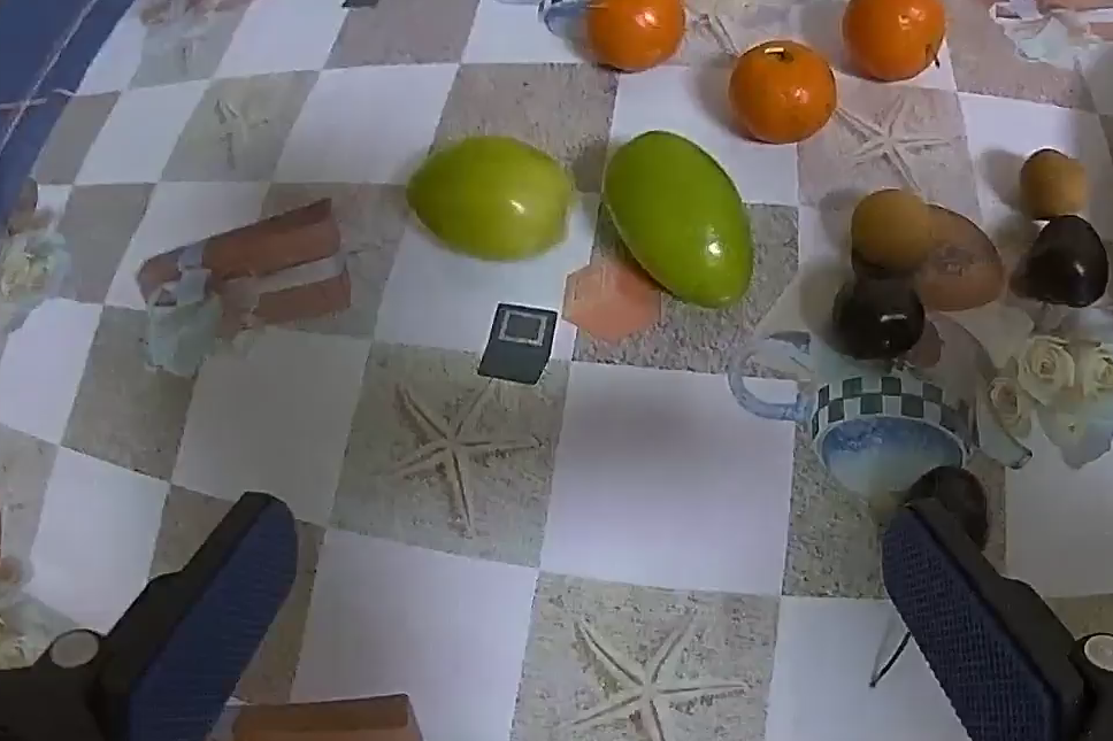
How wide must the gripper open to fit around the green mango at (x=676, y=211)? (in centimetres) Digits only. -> 3.5
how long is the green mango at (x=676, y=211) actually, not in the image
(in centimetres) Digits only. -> 5.6
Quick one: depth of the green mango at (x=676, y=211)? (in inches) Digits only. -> 7.7
